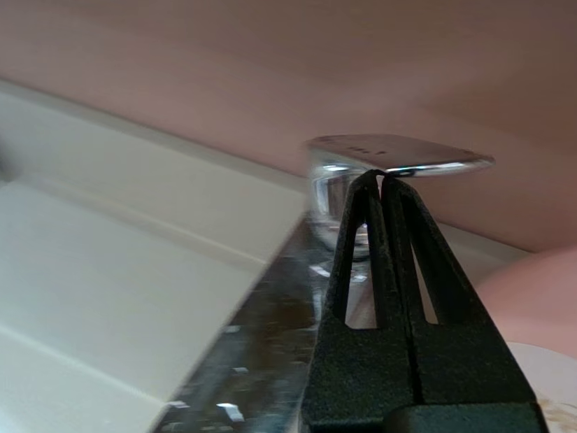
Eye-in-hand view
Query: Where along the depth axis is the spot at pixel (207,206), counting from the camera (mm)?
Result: Roughly 313 mm from the viewpoint.
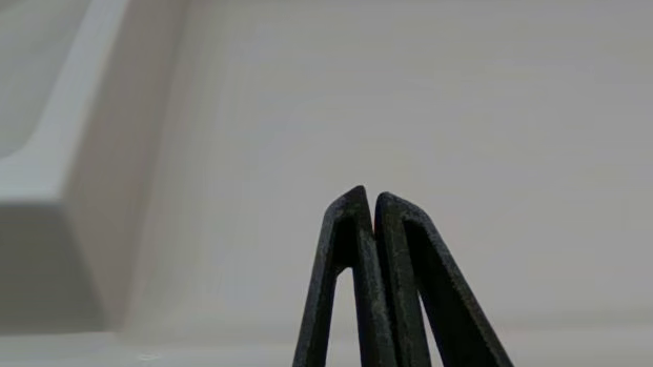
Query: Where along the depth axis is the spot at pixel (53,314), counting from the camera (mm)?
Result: Roughly 199 mm from the viewpoint.
